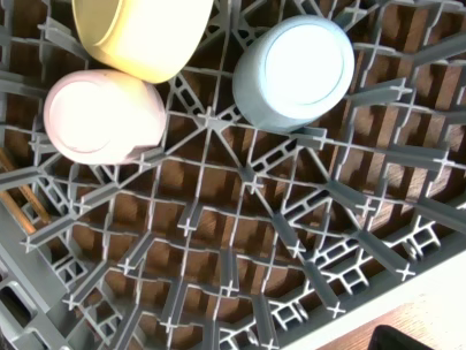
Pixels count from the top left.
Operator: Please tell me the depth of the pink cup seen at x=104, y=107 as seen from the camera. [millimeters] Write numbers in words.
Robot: two hundred thirty-one millimetres
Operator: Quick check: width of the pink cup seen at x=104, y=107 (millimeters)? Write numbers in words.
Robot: fifty-eight millimetres
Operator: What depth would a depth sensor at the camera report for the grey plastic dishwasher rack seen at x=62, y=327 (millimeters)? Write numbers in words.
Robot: three hundred thirty-one millimetres
